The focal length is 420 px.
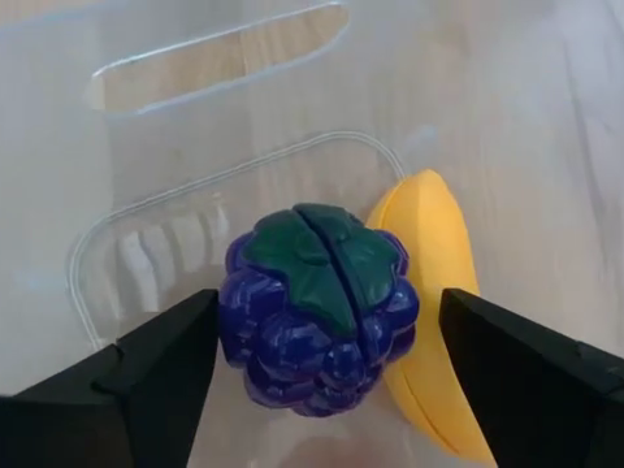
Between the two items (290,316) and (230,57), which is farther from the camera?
(230,57)

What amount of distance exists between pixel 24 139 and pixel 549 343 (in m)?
0.15

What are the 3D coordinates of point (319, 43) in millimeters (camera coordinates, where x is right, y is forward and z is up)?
(2, 154, 69)

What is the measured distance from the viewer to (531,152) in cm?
16.9

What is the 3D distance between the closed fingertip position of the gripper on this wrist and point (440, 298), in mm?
29

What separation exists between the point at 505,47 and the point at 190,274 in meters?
0.15

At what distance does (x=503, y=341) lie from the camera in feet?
0.27

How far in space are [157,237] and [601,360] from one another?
4.62 inches

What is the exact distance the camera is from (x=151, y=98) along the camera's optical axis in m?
0.14

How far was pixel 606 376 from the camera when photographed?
0.06 meters

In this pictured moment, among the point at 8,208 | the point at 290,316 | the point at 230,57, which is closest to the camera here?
the point at 290,316

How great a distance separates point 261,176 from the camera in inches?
5.63

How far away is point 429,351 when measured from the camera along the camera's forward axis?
113mm

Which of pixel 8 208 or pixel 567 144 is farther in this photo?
pixel 567 144

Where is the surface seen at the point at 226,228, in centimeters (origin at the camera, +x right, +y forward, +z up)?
(-2.8, 13.8, 0.2)

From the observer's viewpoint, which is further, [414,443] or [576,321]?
[576,321]

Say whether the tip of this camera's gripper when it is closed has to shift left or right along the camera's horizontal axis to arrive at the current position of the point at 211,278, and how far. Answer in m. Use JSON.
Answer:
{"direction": "left", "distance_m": 0.039}

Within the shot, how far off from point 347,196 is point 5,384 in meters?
0.12

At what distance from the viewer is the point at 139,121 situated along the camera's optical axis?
136 mm

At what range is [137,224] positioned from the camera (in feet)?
0.43

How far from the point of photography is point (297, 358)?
0.09m

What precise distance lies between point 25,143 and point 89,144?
0.061 ft

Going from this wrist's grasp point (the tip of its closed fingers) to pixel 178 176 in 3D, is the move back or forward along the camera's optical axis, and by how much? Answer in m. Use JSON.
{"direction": "forward", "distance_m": 0.027}

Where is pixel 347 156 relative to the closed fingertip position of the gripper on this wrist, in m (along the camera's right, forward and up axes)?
(0.007, 0.041, 0.048)

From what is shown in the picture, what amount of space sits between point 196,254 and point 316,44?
8.7 centimetres

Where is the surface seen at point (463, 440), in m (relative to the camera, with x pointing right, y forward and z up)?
(0.041, 0.114, -0.056)

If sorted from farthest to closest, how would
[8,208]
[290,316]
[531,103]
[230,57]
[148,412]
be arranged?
[531,103] → [230,57] → [8,208] → [290,316] → [148,412]
